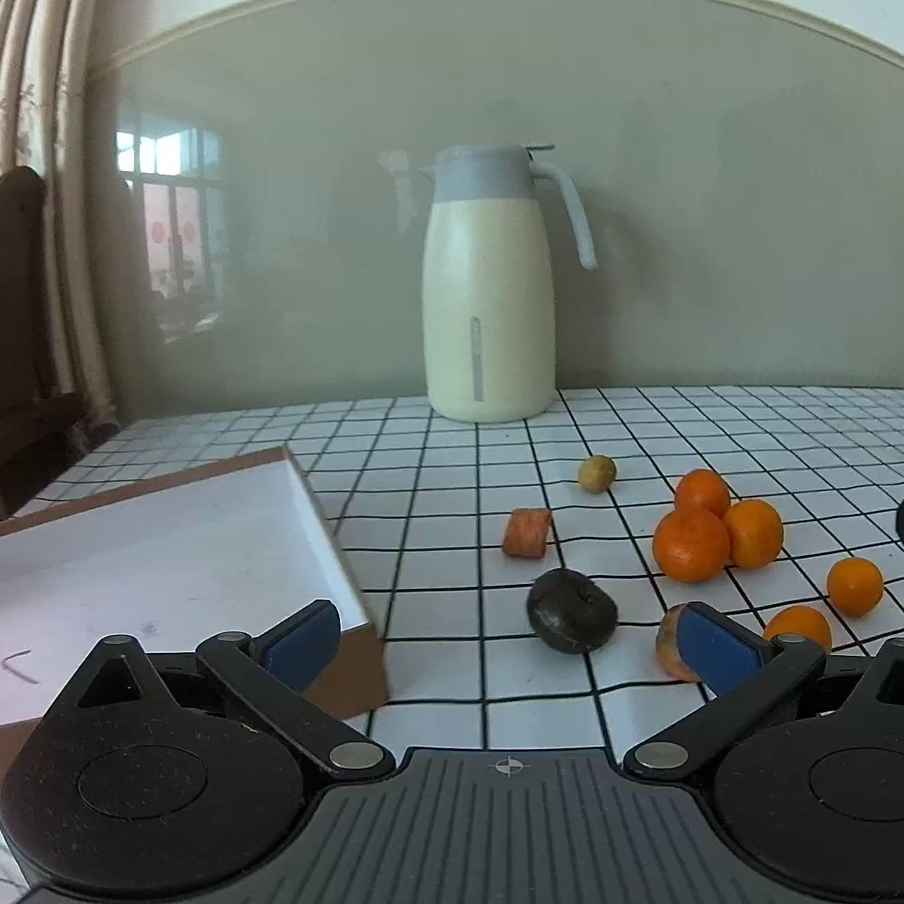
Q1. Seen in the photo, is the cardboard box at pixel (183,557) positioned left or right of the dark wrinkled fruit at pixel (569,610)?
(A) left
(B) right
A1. A

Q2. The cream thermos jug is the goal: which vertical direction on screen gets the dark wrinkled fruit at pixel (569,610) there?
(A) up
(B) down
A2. A

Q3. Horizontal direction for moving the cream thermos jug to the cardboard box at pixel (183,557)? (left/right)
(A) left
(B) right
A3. A

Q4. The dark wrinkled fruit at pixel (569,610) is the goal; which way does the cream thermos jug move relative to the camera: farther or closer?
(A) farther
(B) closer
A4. B

